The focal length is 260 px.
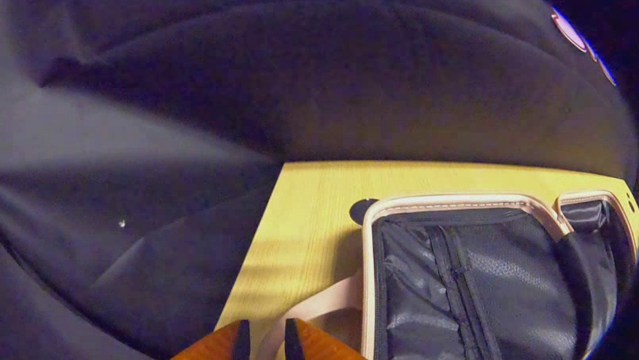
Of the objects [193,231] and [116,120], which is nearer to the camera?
[116,120]

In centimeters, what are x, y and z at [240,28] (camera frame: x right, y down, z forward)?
(-6.8, -17.8, 20.9)

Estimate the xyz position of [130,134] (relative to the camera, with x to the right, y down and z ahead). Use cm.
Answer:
(-25.3, -8.0, 28.0)

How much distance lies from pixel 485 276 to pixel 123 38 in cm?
44.9

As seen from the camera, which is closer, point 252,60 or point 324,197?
point 252,60

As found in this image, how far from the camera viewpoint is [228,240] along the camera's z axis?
415 mm

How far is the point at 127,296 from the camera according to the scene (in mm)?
306

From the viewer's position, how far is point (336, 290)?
0.642 feet

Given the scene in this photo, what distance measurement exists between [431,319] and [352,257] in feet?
0.448

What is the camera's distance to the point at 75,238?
0.821 feet

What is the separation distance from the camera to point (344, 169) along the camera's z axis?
0.432 metres

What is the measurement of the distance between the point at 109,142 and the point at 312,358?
1.213ft

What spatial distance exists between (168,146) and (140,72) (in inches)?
5.33

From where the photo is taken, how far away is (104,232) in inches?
11.82

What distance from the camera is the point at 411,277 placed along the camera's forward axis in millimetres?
189

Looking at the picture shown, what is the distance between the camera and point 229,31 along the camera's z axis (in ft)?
0.688

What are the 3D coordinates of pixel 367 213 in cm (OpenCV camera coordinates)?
(4.5, 3.4, 23.7)

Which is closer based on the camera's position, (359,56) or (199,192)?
(359,56)

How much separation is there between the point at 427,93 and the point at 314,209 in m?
0.236

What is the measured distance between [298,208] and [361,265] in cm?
13.6

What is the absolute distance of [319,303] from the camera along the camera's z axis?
0.617 ft
